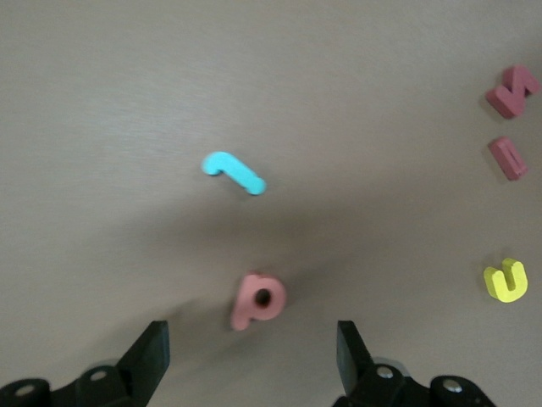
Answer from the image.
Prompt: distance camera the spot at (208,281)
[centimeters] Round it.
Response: About 18 cm

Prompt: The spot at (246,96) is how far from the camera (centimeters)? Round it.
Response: About 17 cm

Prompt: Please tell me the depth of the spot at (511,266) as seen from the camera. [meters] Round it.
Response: About 0.20 m

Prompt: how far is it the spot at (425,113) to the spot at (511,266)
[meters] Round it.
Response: About 0.11 m

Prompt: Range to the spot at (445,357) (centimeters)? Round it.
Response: About 21 cm

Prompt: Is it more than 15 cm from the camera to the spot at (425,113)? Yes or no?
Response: Yes

